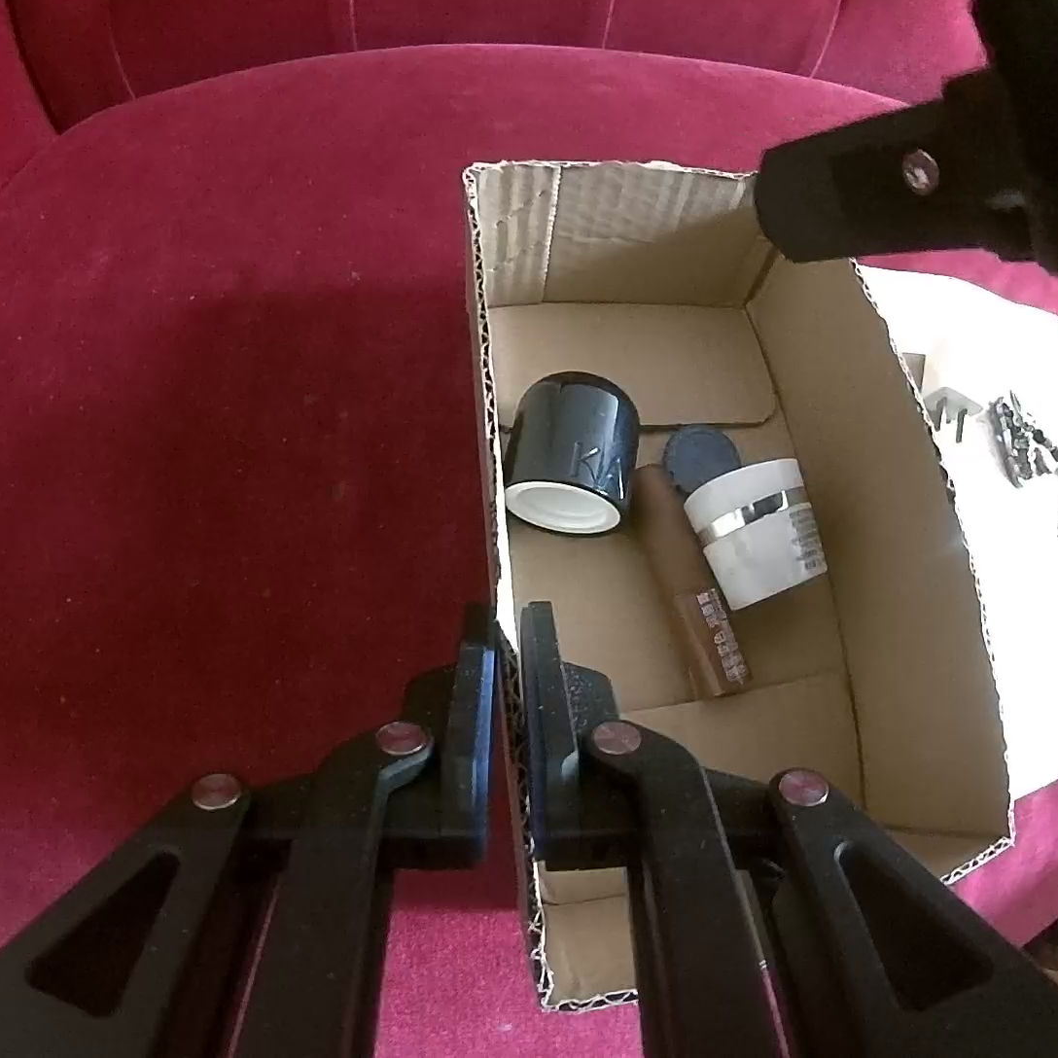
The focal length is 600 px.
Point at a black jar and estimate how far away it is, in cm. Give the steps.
Pixel: (572, 461)
Opposite edges: (559, 534), (584, 374)
Size in the image = sqrt((584 - 559)**2 + (534 - 374)**2) = 162 px
Actual size ~ 4.7 cm
Distance from the camera = focal length * actual size / size in the image = 600 * 4.7 / 162 = 17.4 cm
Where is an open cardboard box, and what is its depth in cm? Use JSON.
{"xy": [932, 534], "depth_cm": 12.7}
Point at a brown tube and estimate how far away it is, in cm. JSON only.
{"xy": [693, 582], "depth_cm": 16.4}
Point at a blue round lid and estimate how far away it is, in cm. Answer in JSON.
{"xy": [700, 453], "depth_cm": 19.4}
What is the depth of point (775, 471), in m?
0.157
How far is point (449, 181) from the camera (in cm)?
25.8
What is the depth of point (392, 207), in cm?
24.9
